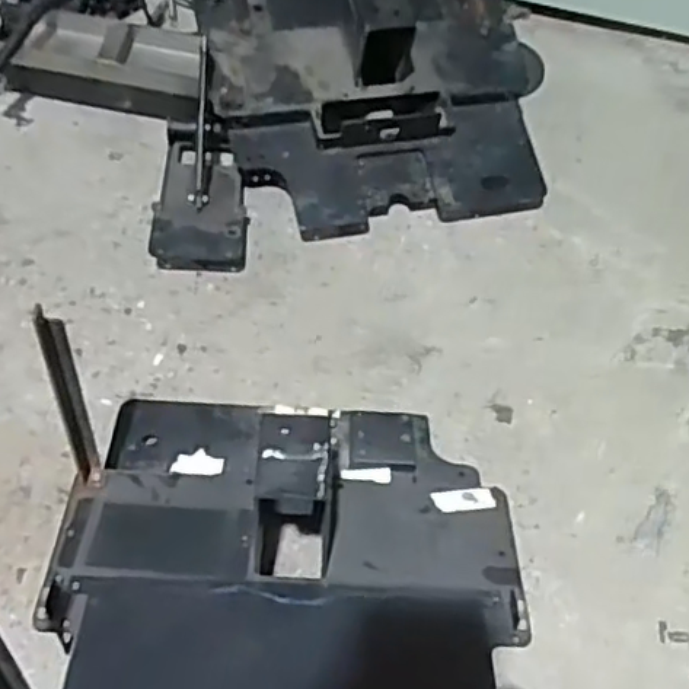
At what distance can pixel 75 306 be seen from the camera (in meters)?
1.007

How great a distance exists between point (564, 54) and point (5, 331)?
0.901 meters

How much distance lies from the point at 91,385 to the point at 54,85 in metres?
0.437

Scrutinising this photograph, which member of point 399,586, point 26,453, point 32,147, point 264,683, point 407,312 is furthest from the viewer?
point 32,147

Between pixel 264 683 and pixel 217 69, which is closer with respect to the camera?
pixel 264 683

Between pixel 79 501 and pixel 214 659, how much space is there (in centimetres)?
21.2

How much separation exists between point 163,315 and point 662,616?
25.93 inches

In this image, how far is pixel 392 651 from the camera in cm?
67.7

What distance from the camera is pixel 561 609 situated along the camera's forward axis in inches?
33.29

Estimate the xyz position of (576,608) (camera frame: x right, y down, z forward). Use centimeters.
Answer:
(24.2, 27.6, 84.9)

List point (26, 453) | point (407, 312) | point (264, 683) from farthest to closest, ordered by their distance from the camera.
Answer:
point (407, 312), point (26, 453), point (264, 683)

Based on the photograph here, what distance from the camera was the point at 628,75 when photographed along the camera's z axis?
4.212 ft

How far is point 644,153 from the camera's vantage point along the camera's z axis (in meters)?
1.208

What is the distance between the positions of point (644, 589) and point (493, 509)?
21.0cm

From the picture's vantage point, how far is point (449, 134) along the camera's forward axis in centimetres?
110.7

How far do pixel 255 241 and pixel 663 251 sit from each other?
54.4 centimetres

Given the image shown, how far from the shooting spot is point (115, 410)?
93.4 centimetres

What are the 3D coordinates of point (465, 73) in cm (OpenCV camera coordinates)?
(16.1, -35.7, 113.0)

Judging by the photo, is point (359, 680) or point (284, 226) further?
point (284, 226)

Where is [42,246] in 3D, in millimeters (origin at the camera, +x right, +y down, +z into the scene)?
(-375, -120, 1054)

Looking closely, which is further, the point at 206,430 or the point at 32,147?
the point at 32,147

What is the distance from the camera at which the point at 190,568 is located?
744 millimetres

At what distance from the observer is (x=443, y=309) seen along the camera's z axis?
1045 millimetres
